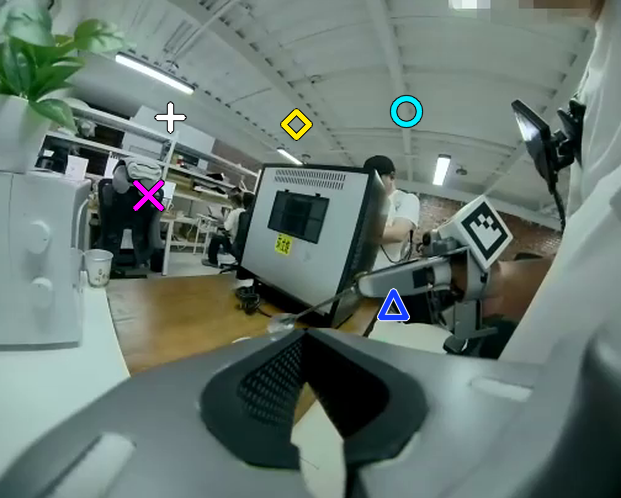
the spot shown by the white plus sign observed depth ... 9 feet
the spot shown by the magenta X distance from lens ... 4 feet
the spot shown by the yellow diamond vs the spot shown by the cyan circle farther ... the spot shown by the yellow diamond
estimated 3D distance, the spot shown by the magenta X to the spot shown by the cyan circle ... 10 feet
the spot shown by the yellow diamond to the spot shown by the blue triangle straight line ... 13 feet
